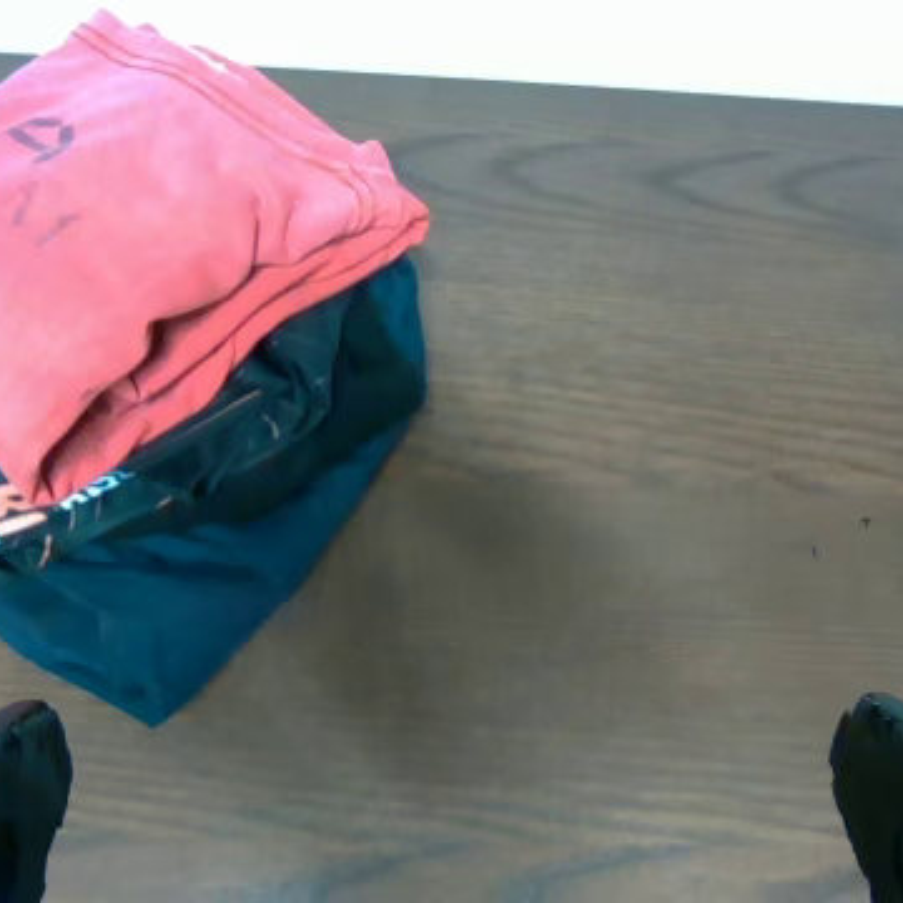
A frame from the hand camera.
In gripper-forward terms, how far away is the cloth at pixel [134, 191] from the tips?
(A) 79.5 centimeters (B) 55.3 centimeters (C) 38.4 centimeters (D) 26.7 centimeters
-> (D)
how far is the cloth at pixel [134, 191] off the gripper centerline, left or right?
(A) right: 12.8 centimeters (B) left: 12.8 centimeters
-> (B)
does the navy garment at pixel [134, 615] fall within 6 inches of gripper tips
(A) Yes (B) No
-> (B)
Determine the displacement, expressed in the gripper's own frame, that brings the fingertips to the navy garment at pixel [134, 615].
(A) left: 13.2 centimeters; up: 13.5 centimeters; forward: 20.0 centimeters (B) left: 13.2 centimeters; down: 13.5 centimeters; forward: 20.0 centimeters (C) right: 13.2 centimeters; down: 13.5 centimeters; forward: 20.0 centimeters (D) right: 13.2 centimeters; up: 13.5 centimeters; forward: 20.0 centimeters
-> (B)
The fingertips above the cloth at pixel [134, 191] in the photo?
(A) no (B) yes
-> (A)
